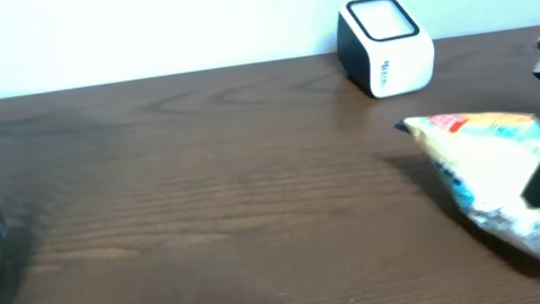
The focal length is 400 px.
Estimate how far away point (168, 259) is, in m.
0.311
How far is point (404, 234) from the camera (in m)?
0.316
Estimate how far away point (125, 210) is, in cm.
35.7
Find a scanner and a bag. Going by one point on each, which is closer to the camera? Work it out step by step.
Scanner: at (386, 43), depth ≈ 44.7 cm
Bag: at (495, 178), depth ≈ 27.1 cm
Comparison: 27.1 < 44.7
Answer: bag
